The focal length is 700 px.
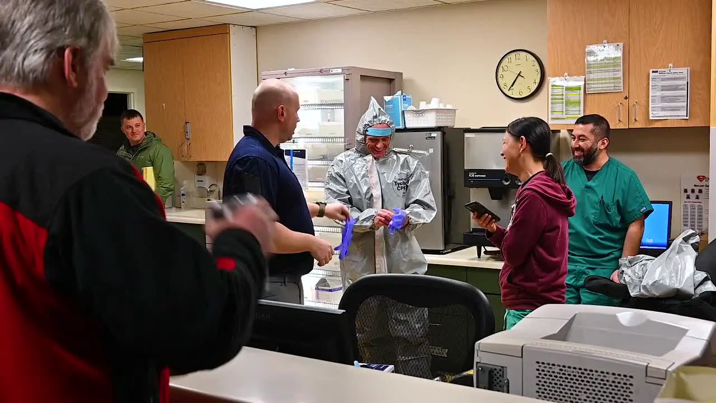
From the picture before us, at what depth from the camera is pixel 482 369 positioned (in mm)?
1354

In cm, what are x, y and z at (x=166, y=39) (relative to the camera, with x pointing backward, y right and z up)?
(-623, -171, 145)

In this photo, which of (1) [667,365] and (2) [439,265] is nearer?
(1) [667,365]

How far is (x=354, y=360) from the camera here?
2055 millimetres

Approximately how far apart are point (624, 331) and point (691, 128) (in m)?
3.09

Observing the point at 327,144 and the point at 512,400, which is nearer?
the point at 512,400

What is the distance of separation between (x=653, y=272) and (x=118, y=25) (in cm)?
472

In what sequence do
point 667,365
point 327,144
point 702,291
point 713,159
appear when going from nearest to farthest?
point 667,365 → point 702,291 → point 713,159 → point 327,144

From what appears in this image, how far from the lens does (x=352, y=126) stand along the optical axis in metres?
4.92

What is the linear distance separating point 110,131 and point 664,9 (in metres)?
7.31

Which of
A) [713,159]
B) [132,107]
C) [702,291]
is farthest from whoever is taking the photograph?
[132,107]

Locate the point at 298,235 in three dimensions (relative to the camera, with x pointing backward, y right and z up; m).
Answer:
(-2.58, -0.22, -0.13)

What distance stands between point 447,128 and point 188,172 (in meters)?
3.05

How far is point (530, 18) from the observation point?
4.70 meters

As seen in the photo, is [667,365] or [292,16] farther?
[292,16]

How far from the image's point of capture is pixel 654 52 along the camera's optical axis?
3898mm

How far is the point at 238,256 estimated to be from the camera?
3.34 feet

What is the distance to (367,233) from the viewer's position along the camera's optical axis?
13.2 ft

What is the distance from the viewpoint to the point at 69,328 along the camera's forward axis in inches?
36.6

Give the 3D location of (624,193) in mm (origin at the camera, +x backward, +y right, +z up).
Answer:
(-3658, 1401, 40)

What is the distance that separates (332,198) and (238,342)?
10.3ft

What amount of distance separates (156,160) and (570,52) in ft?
12.1

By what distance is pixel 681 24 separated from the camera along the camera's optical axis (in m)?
3.83
